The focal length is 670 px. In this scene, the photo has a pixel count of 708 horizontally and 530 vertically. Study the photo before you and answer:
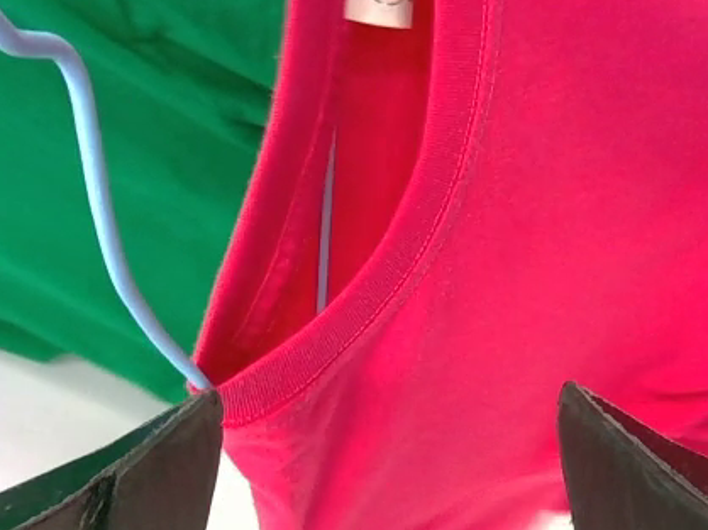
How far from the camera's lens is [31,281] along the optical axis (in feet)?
1.693

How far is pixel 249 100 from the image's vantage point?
40.5cm

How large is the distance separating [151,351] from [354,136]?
1.453 ft

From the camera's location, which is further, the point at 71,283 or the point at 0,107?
the point at 71,283

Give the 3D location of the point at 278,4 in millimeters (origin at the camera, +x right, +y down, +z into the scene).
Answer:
(-40, -139, 370)

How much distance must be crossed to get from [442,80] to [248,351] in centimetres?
8.8

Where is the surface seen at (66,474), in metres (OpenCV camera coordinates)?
(-0.042, 0.031, 0.096)

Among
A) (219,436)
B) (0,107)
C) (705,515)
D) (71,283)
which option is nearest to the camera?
(705,515)

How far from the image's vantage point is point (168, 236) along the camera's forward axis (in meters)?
0.502

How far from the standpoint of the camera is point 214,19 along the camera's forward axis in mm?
365

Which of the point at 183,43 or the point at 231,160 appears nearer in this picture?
the point at 183,43

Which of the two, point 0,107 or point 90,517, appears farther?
point 0,107

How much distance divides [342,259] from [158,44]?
24.6 cm

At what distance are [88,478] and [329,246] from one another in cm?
10.4

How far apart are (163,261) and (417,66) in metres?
0.379

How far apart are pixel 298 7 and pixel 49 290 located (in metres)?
0.423

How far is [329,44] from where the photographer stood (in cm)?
17.5

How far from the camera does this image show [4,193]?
1.516ft

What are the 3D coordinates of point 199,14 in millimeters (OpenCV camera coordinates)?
(-80, -130, 362)

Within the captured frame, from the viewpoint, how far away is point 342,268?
18.8 centimetres

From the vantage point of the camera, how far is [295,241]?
18.4 centimetres

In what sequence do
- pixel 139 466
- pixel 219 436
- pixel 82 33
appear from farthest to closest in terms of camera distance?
pixel 82 33, pixel 219 436, pixel 139 466

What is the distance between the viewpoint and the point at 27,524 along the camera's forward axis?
3.04 inches
